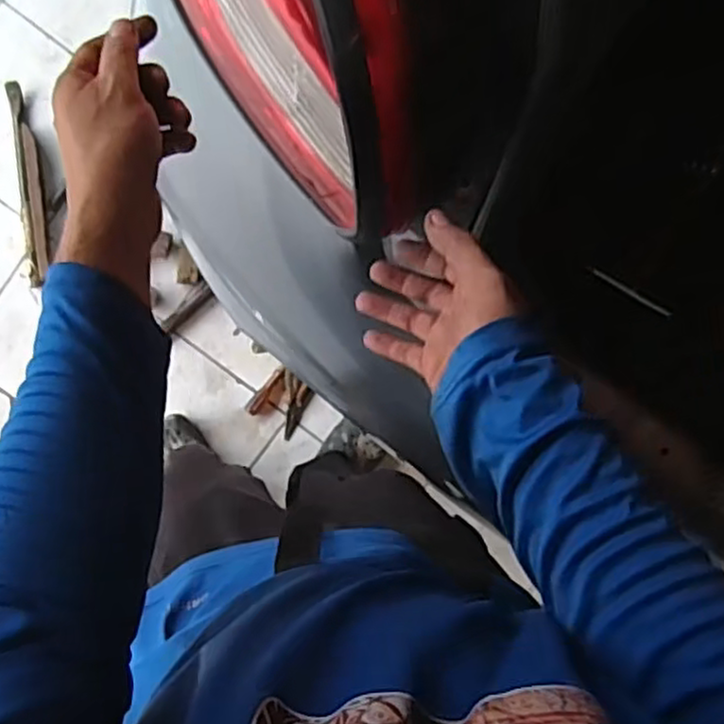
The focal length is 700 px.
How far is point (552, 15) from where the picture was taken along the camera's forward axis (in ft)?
1.621

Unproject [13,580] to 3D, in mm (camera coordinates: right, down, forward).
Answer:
(-169, 106, 305)

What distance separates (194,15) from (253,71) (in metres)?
0.077

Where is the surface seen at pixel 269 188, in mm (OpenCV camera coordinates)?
(-93, -159, 681)

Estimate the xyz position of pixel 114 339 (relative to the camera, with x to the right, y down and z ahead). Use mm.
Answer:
(-139, -12, 375)

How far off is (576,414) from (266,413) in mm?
1065

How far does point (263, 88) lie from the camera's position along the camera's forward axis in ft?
1.799

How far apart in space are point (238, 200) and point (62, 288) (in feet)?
1.167

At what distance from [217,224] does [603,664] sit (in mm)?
541

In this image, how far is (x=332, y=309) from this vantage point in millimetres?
740

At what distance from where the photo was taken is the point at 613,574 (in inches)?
16.16

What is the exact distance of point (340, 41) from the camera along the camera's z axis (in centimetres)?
45.7

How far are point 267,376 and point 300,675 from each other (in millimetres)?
1133

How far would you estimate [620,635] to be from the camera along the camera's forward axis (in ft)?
1.307

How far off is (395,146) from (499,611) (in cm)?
31.4

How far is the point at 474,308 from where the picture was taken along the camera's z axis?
46.4cm

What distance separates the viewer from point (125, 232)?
400mm

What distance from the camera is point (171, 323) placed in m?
1.413
